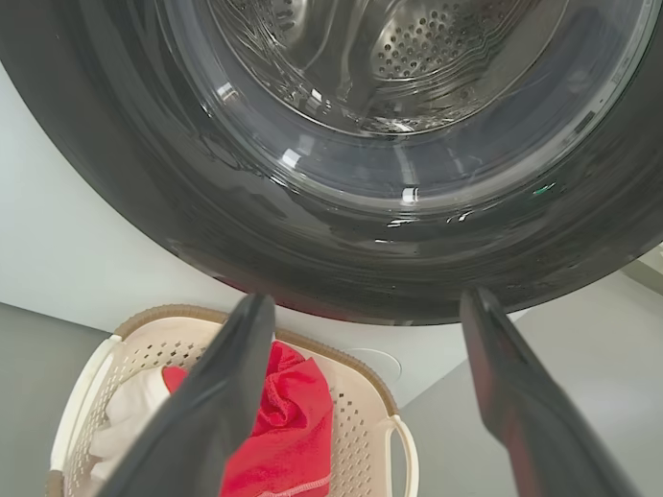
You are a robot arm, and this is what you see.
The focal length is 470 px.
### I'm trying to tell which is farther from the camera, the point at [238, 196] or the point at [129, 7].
the point at [238, 196]

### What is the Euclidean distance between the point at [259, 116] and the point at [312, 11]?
9.1 cm

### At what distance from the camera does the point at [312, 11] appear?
35.7 cm

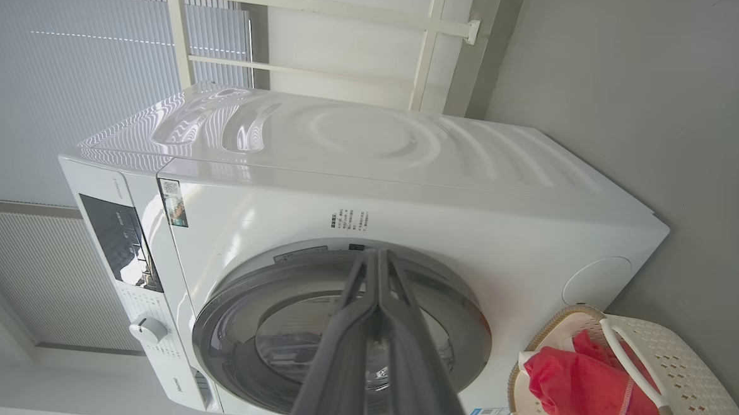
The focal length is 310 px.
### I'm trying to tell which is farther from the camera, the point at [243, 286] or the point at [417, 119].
the point at [417, 119]

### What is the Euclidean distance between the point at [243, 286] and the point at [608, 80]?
79.3 cm

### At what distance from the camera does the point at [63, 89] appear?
132.5 cm

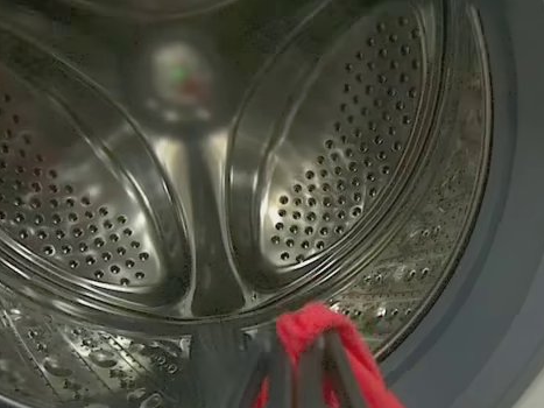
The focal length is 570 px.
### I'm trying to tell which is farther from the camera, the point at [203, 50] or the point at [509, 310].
the point at [203, 50]

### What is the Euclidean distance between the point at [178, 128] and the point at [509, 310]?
41.5 cm

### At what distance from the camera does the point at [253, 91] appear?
56.9 cm

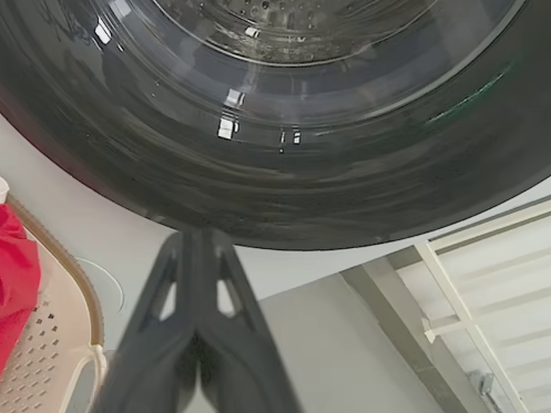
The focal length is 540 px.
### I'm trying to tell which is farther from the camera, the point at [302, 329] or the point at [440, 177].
the point at [302, 329]

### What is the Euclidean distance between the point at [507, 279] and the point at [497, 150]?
169.0 cm

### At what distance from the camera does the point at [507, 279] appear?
193.7 cm

